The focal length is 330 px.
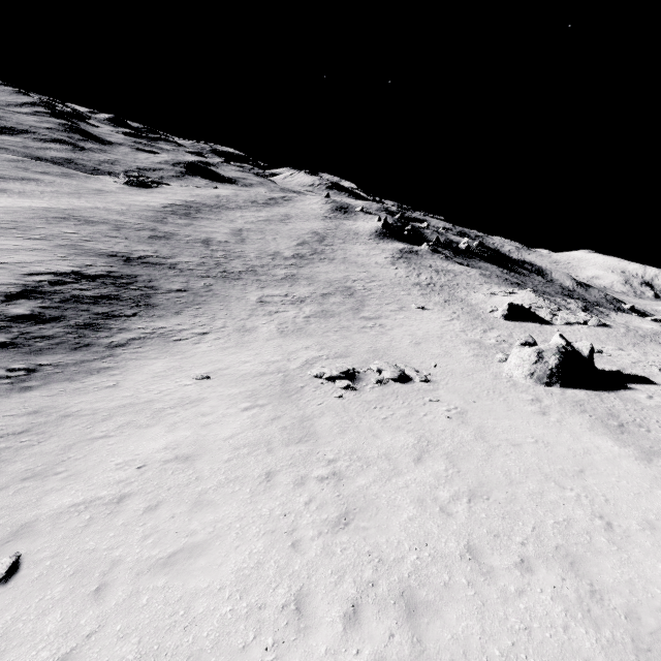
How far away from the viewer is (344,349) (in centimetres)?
2477

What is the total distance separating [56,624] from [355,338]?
76.7 feet

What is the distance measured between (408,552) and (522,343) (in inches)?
693

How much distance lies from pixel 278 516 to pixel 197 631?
303 cm

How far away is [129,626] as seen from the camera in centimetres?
637

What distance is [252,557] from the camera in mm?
7848

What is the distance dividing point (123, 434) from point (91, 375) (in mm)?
6412

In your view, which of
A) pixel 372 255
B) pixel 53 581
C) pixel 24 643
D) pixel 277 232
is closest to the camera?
pixel 24 643

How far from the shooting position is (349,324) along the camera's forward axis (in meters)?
32.3

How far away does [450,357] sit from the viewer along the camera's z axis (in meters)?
24.1

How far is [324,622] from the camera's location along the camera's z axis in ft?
21.1

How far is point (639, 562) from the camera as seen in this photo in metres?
7.77

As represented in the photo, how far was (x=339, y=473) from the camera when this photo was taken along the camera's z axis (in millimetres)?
10891

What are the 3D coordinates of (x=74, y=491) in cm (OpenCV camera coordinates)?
(-755, 474, 976)

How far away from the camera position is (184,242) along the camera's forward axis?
52.1m

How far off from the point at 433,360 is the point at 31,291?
28.8 metres

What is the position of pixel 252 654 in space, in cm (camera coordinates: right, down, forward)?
(-140, 580, 592)

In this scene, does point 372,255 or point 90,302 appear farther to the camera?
point 372,255

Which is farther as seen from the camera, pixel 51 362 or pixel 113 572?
pixel 51 362

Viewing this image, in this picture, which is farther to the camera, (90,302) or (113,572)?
(90,302)

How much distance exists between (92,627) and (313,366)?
1551 centimetres

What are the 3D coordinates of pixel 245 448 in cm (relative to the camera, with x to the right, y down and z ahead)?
(-314, 436, 1219)

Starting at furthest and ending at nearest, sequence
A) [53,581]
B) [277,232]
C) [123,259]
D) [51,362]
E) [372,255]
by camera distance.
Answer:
[277,232] → [372,255] → [123,259] → [51,362] → [53,581]
